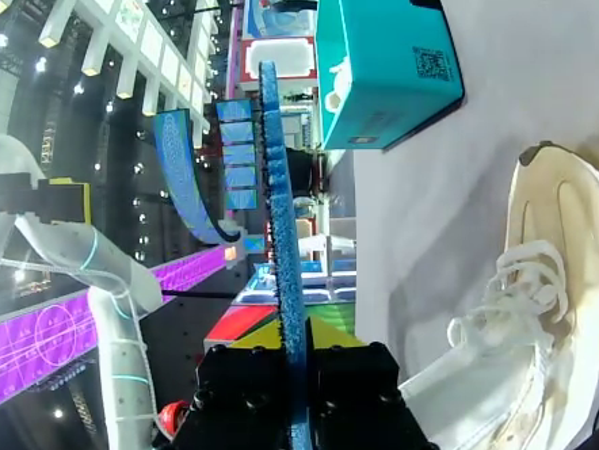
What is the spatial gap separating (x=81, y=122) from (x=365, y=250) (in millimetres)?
5891

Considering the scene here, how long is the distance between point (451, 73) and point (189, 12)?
364.89 inches

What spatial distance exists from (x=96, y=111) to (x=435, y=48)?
252.28 inches

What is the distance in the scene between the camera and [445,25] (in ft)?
0.85

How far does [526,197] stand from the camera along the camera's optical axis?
0.430ft

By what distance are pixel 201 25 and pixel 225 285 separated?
7.81 meters

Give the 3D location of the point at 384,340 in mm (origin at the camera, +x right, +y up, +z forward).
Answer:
(206, -284, 640)

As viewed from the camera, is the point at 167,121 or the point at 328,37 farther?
the point at 167,121

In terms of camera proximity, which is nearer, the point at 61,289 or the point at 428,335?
the point at 428,335

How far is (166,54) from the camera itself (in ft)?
20.25

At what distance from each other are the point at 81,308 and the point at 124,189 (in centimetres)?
285.4

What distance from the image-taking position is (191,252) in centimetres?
760.8

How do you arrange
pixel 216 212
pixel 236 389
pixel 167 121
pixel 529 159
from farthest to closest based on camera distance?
pixel 216 212 → pixel 167 121 → pixel 529 159 → pixel 236 389

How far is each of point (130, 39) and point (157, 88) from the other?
156.8cm

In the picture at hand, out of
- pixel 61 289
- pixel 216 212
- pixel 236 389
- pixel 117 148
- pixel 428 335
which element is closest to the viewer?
pixel 236 389

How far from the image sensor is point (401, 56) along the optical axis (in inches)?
10.33

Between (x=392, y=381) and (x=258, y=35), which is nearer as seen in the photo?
(x=392, y=381)

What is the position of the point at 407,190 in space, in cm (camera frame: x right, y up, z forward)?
(19.8, 6.2, 49.8)

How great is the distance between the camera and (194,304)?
691.5cm

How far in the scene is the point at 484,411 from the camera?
9.1 centimetres

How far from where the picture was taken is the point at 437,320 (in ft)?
1.24

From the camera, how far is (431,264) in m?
0.40

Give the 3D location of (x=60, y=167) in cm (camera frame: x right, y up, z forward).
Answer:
(-430.9, 98.6, 376.2)
